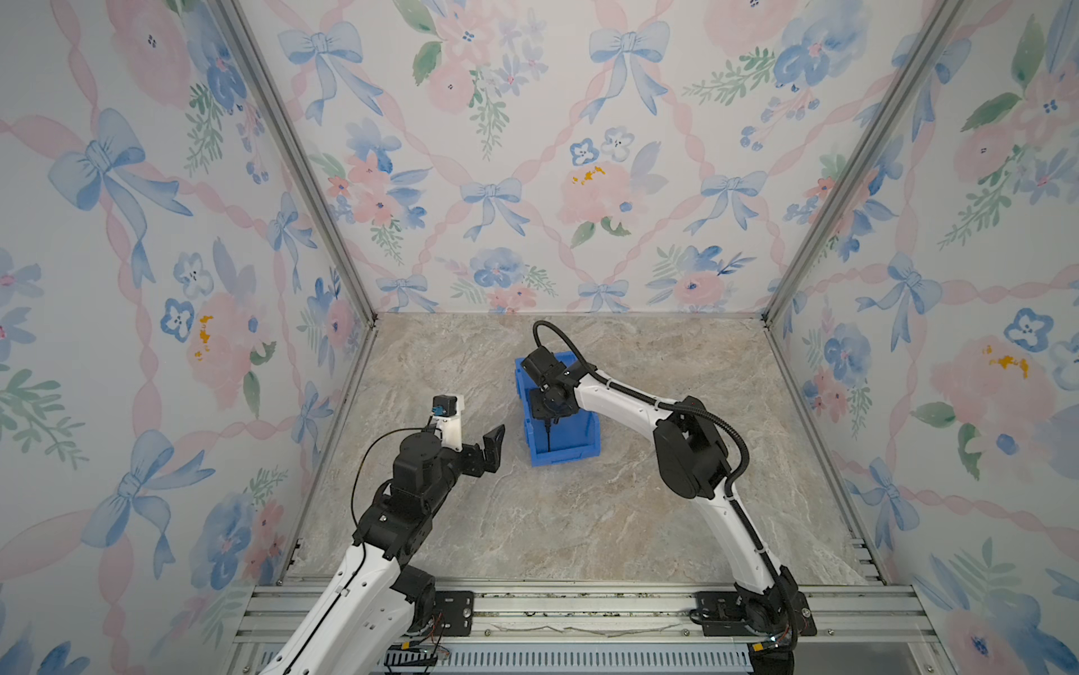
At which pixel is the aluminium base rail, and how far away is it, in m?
(505, 613), 0.769 m
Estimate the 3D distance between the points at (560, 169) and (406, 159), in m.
0.337
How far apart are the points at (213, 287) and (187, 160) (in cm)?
18.6
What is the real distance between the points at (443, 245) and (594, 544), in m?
0.789
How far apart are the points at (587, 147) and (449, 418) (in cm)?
64.4
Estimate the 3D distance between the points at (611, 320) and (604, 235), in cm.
25.6
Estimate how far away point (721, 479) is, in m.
0.626
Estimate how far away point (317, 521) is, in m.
0.870
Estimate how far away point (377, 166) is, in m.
0.920
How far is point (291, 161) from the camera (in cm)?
87.0
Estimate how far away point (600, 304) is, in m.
1.239
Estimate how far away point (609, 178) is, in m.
0.950
